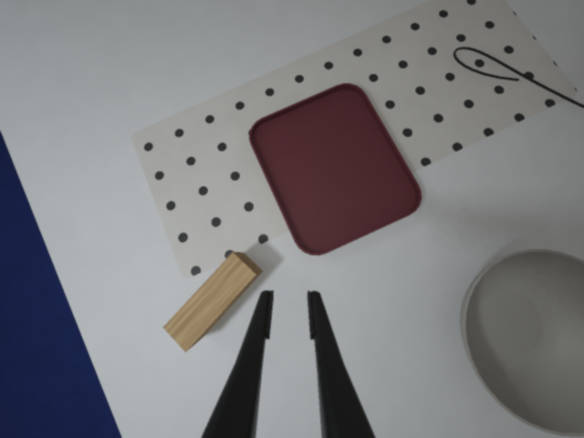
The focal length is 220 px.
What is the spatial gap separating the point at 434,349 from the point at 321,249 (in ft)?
0.64

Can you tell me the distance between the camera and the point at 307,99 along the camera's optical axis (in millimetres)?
336

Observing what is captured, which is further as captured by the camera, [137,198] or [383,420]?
[137,198]

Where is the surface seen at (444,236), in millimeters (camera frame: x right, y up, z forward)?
(217, -25, 308)

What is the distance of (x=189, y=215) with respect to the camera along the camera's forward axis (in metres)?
0.33

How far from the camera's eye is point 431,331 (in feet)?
0.95

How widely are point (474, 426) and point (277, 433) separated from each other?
245 mm

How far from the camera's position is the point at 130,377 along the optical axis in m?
0.29

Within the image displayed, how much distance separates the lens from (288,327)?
29.7 cm

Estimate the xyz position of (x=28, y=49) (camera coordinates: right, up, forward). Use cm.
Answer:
(-47.5, 30.5, 39.0)

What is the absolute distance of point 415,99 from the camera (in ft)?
1.12

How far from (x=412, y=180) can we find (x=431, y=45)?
242mm

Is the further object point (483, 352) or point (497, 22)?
point (497, 22)

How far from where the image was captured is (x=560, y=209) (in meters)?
0.31

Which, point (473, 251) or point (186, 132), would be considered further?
point (186, 132)

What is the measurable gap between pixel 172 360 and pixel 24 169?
15.38 inches

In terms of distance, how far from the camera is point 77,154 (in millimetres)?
353
